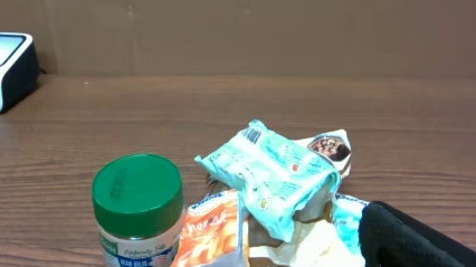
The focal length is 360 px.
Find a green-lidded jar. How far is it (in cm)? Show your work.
Pixel: (139, 206)
Opposite edges: (99, 224), (182, 217)
Span in the image = √((182 − 99)² + (224 − 217)²) = 83 px
Physical span ≈ 5.8 cm
Depth = focal length × physical span / span in the image = 360 × 5.8 / 83 = 25.2 cm
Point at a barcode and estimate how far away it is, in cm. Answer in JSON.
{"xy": [250, 133], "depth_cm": 33.9}
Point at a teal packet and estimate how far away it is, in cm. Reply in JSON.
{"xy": [265, 165], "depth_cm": 30.1}
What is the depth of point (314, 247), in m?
0.25
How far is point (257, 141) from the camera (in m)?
0.33
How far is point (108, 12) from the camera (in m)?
0.61
